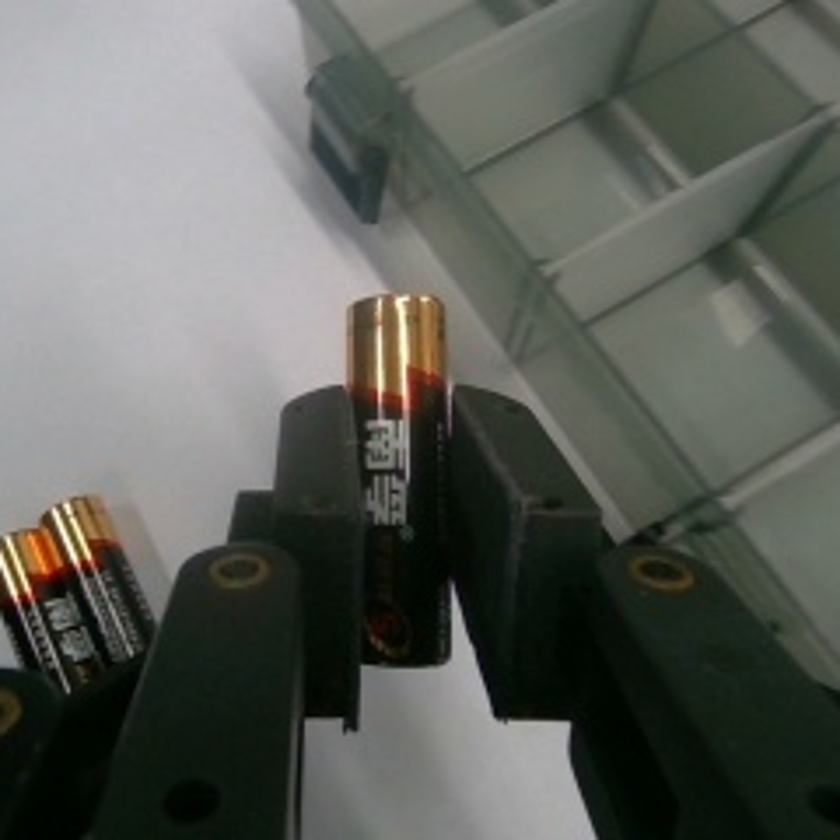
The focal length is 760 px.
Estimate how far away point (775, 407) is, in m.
0.165
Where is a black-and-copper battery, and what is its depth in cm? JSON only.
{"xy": [397, 344], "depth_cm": 9.1}
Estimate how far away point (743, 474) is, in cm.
16.1
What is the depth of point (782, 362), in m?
0.168
